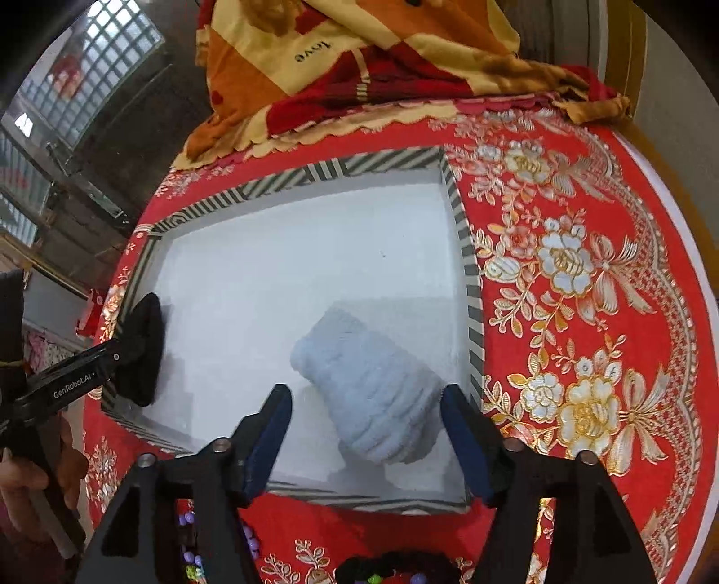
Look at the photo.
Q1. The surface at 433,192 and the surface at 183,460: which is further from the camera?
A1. the surface at 433,192

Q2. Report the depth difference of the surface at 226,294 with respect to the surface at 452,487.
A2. around 91 mm

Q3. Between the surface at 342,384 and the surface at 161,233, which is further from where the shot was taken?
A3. the surface at 161,233

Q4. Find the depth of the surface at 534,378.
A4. around 137 mm

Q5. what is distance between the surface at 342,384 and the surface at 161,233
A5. around 313 mm

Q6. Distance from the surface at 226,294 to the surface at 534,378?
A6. around 237 mm

